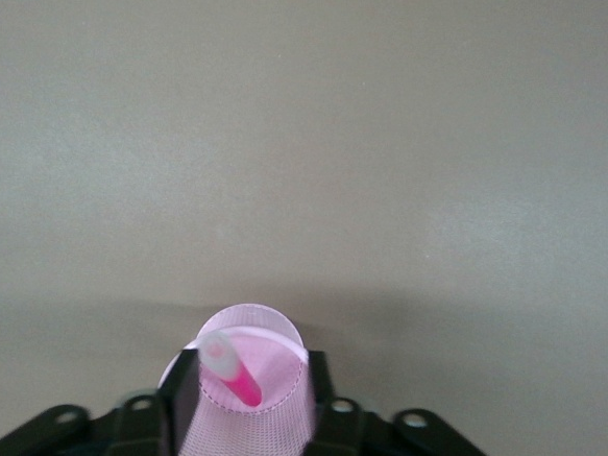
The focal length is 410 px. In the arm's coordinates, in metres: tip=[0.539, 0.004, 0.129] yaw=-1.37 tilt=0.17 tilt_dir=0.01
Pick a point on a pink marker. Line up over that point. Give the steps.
Pink marker: pixel (219, 357)
Spot straight below the gripper: (257, 338)
Error right in the image ~ -0.018 m
Error up in the image ~ 0.005 m, after correcting for the viewing angle (in raw pixels, the point is below the landing spot)
Image right, in the arm's axes = (cos(yaw), sin(yaw)) = (cos(-1.37), sin(-1.37)) = (0.199, -0.980)
Image up, in the arm's axes = (-sin(yaw), cos(yaw)) = (0.980, 0.199)
Move = error right * image right + error up * image up = -0.018 * (0.199, -0.980) + 0.005 * (0.980, 0.199) = (0.001, 0.019) m
Goal = tip + move = (0.539, 0.004) + (0.001, 0.019) = (0.540, 0.023) m
Length of the move = sqrt(0.001**2 + 0.019**2) = 0.019 m
Lined up before moving (within 0.02 m)? 0.019 < 0.02, so yes
